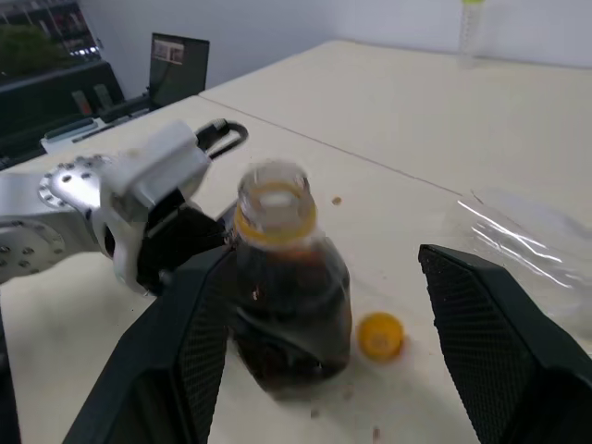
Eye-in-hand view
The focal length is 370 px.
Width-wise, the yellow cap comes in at 3 cm.
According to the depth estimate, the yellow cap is 25 cm from the camera.
